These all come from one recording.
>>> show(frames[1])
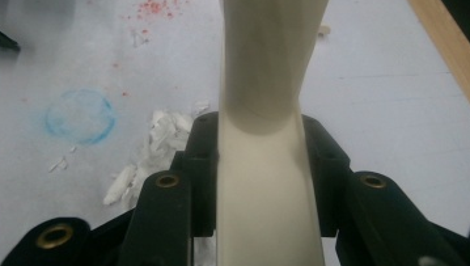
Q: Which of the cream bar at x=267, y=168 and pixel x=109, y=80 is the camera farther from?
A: Pixel x=109, y=80
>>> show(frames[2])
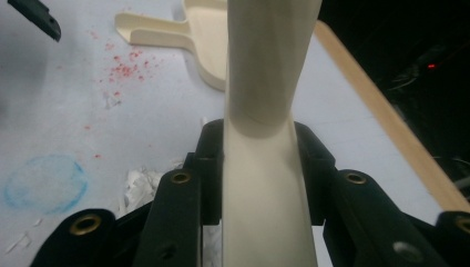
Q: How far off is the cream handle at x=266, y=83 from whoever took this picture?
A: 8.3 cm
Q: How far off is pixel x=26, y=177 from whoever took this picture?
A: 16.7 cm
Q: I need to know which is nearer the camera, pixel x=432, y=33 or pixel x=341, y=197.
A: Pixel x=341, y=197
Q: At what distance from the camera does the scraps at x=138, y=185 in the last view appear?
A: 18.6 cm
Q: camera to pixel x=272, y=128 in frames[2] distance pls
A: 9.7 cm
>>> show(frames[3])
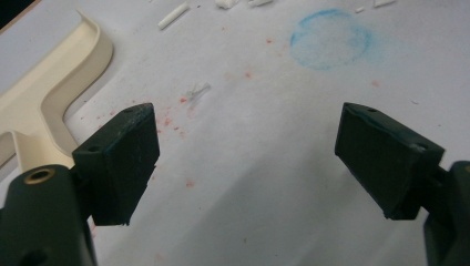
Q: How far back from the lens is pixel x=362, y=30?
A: 13.7 cm
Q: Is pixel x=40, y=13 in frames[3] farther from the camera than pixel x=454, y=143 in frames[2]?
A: No
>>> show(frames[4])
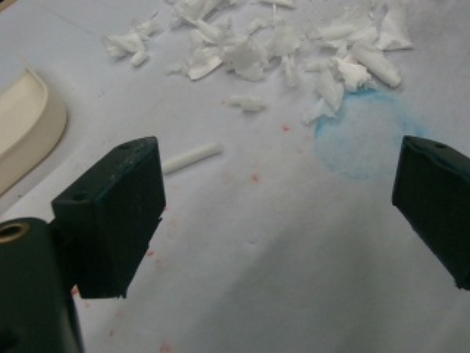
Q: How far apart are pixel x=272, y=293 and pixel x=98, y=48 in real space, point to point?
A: 21.9 cm
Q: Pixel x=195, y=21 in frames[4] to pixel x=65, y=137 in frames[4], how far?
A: 11.1 cm
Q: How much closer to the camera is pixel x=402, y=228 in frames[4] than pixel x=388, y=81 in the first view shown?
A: 18.8 cm
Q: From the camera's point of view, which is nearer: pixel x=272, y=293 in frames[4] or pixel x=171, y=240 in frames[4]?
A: Pixel x=272, y=293 in frames[4]
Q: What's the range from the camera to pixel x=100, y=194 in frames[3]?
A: 6.1 cm
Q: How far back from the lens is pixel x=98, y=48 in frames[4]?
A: 24.2 cm
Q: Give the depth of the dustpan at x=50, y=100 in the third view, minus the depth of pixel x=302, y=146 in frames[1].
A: 8.5 cm
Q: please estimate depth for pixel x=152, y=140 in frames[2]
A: 21.4 cm
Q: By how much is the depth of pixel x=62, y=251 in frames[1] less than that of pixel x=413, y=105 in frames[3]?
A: 5.5 cm
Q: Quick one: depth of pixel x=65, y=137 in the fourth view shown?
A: 19.8 cm
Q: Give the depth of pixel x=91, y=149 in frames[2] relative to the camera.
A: 19.2 cm
